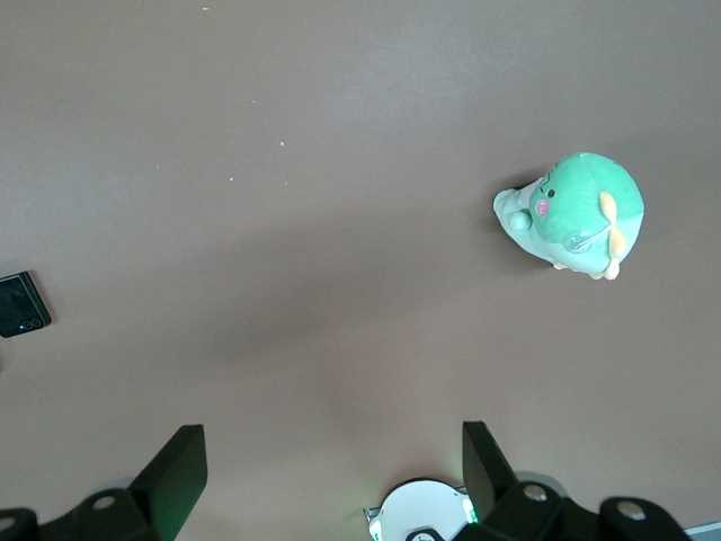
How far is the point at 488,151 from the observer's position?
1.869ft

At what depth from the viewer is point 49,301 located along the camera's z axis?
0.627 metres

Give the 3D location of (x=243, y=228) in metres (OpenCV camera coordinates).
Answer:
(-0.164, -0.060, 0.598)

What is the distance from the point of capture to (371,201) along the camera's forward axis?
0.588m

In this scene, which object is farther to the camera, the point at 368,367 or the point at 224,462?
the point at 224,462

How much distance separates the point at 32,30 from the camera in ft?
1.732

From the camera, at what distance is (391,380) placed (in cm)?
66.5

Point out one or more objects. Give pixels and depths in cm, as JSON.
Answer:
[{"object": "phone", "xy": [23, 304], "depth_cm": 61.3}]

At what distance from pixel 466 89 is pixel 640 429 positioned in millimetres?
593

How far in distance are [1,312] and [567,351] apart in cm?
82.4

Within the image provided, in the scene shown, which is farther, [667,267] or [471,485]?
[667,267]

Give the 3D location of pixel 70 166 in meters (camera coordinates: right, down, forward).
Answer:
(-0.389, -0.141, 0.573)

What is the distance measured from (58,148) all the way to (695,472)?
1.081 meters

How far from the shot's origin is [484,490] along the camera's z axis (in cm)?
12.1

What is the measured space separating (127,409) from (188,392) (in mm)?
105

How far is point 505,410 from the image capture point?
2.234ft

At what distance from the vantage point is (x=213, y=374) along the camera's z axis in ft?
2.172
